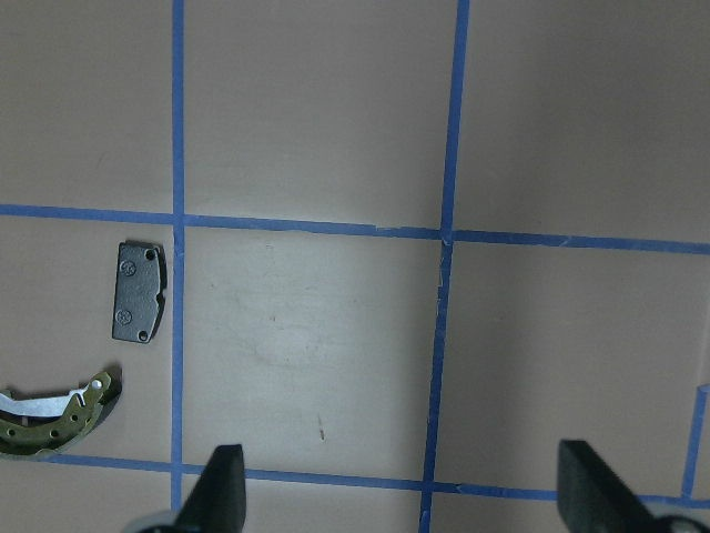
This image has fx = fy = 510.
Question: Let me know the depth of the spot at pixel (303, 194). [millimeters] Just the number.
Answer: 455

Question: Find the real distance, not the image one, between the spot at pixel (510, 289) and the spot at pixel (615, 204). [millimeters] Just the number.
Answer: 114

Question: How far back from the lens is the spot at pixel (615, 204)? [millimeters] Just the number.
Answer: 445

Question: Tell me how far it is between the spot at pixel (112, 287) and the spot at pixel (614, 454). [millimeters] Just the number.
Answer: 489

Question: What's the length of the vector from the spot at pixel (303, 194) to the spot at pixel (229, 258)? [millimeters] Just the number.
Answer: 89

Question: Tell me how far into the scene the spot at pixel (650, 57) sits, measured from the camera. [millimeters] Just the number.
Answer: 427

